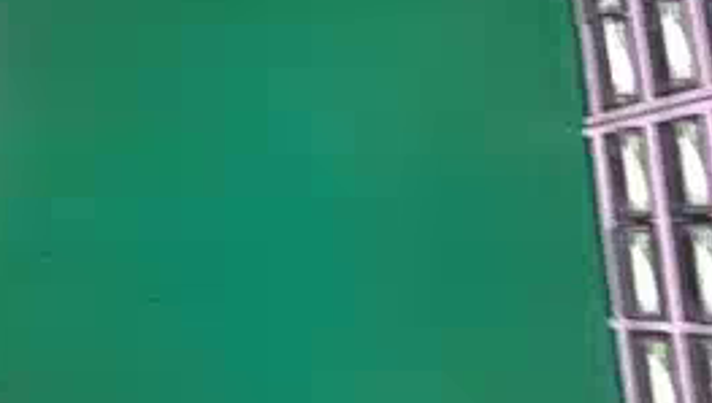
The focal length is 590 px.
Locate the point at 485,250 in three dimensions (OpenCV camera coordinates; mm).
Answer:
(90, 34, 431)

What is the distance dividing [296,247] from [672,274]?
0.988 feet

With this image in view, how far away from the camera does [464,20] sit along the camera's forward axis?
17.63 inches

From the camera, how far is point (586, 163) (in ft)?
1.700

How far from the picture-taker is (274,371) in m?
0.315

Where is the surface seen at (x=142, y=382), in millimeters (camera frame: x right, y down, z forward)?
(-102, 87, 270)

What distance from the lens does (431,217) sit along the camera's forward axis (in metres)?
0.403

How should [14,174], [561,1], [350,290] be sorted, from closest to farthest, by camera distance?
[14,174]
[350,290]
[561,1]

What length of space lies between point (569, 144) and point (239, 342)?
1.099 ft

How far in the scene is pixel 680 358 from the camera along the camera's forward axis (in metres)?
0.465

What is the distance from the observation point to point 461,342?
40.5cm

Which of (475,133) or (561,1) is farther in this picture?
(561,1)

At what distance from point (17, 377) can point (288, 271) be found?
14.5 centimetres

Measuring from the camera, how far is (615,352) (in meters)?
0.504

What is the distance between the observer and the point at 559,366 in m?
0.464

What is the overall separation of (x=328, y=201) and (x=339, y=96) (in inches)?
2.67

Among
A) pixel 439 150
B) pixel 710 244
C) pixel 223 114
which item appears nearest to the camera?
pixel 223 114

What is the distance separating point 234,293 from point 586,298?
31.1cm

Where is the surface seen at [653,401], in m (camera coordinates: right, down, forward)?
(0.225, 0.153, 0.481)

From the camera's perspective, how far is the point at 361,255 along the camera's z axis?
1.188 feet

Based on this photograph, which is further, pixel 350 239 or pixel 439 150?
pixel 439 150

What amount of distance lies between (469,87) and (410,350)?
0.195 m

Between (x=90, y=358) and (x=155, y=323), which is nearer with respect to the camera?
(x=90, y=358)
